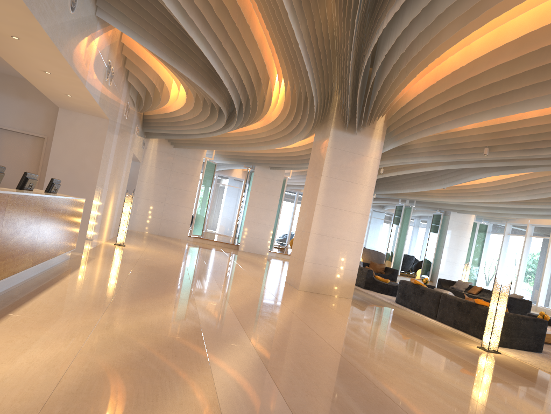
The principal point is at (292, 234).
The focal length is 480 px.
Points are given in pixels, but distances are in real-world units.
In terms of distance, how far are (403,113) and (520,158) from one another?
2490mm

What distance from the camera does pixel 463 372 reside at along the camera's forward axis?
5537 mm

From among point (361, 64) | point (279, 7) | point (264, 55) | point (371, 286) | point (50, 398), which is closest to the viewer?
point (50, 398)

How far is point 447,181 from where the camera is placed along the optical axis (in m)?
14.5

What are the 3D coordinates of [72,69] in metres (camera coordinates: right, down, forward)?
(-2.66, -2.00, 5.78)

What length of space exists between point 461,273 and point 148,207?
14.2m

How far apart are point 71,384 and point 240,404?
3.53ft

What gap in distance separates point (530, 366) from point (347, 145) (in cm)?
562

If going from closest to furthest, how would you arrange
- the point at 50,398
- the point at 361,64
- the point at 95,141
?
the point at 50,398
the point at 361,64
the point at 95,141

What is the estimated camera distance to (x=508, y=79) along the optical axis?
21.6 ft

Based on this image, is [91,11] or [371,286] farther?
[371,286]

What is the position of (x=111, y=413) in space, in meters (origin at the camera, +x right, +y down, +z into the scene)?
(-1.02, 1.01, 2.69)

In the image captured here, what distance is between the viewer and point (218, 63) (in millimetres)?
7767

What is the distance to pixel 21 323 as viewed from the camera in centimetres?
400

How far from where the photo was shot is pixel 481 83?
6812 millimetres

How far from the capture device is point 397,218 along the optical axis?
2199 cm

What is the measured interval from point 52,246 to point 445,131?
7.92 meters

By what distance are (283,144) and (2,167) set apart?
9.15 meters

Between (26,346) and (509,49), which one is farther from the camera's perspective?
(509,49)

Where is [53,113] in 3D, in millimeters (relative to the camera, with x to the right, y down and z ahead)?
(-4542, -2297, 9067)

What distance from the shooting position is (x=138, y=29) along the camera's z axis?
6947mm

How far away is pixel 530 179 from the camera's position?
43.0 ft

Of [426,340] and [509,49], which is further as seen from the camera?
[426,340]
